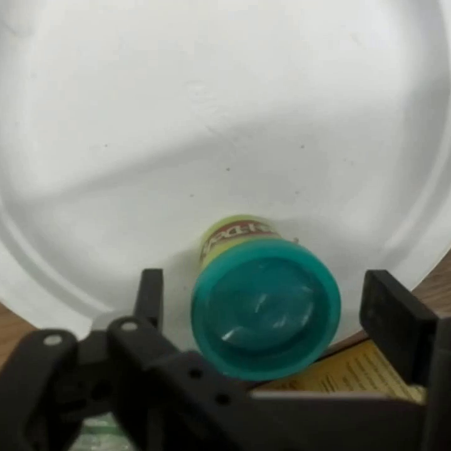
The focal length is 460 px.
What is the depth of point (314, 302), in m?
0.154
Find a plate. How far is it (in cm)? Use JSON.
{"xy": [126, 119], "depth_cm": 18.2}
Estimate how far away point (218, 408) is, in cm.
8.4
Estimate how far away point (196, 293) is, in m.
0.152
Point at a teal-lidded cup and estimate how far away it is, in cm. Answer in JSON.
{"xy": [265, 293], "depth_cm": 15.3}
